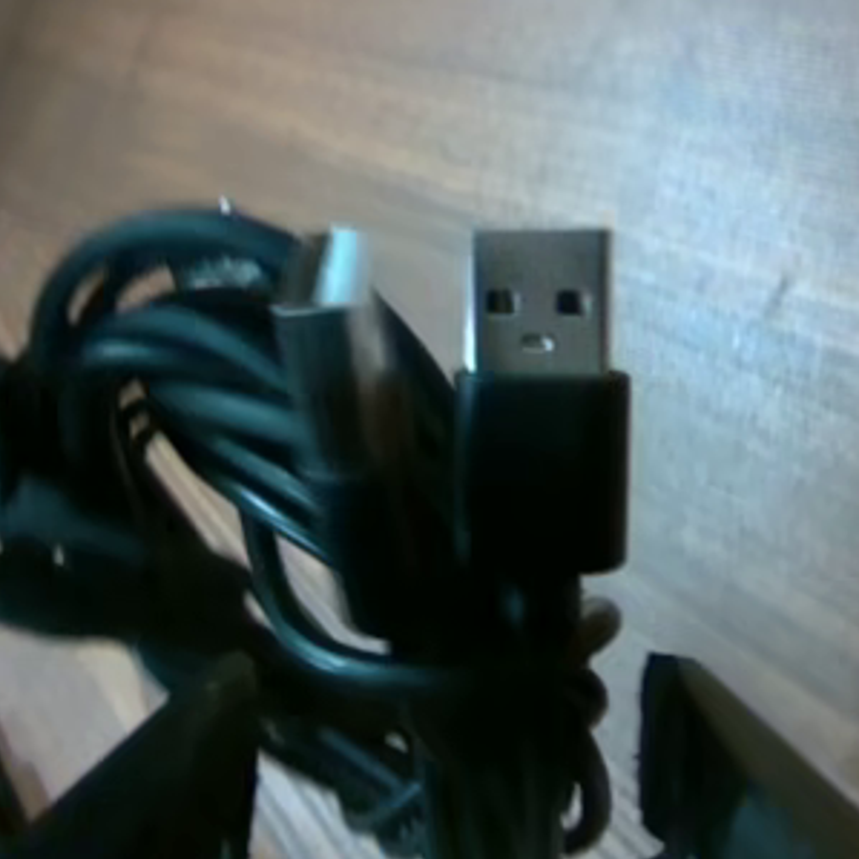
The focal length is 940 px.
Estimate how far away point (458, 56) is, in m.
0.369
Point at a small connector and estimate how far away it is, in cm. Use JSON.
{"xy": [538, 311], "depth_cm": 8.4}
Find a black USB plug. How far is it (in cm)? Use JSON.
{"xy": [544, 392], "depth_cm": 8.3}
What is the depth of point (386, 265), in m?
0.366
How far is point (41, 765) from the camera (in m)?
0.453
